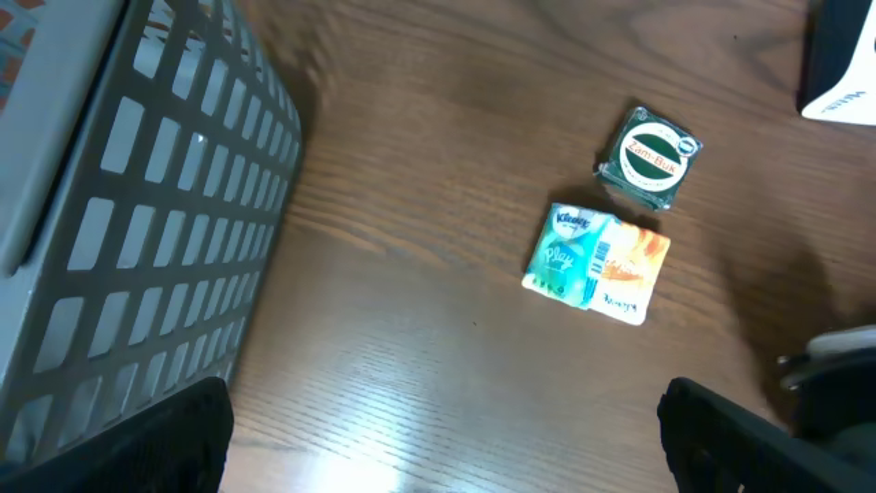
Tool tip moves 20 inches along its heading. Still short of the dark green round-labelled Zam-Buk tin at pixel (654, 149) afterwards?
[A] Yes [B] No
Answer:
B
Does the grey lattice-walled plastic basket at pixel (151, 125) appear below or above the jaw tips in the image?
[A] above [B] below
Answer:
A
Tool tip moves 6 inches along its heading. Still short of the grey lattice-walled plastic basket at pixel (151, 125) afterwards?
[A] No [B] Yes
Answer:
A
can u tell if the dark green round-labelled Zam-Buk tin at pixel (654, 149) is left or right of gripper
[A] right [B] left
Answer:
A
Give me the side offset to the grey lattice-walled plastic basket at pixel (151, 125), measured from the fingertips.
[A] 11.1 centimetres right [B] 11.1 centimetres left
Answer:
B
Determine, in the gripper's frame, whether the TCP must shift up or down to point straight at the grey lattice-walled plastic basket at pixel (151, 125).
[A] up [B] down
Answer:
A
